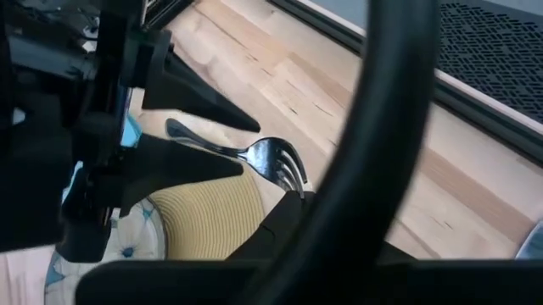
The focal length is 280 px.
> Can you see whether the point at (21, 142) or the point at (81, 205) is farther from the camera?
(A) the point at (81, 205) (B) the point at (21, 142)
A
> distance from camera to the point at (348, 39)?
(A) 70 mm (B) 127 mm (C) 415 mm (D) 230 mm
C
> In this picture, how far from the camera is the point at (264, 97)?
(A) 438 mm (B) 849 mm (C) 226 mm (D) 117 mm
A
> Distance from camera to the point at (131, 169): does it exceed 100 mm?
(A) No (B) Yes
B
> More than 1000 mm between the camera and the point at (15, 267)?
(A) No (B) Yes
A
